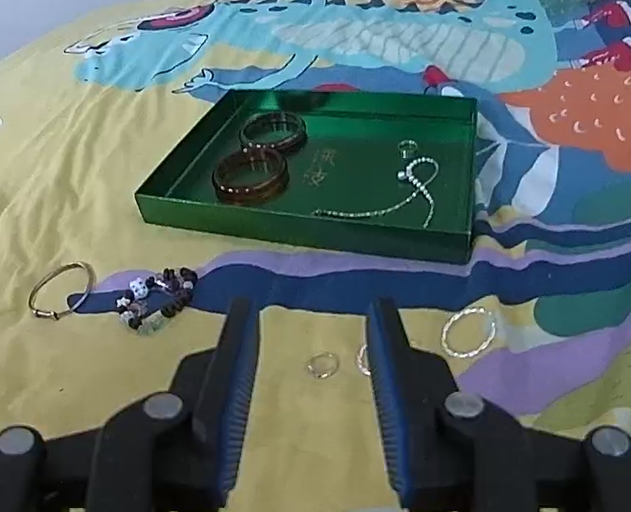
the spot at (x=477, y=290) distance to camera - 34.6 centimetres
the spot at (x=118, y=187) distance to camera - 51.3 centimetres
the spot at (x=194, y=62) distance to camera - 75.7 centimetres
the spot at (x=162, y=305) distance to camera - 38.0 centimetres
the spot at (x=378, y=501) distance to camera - 24.8 centimetres
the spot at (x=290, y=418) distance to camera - 29.9 centimetres
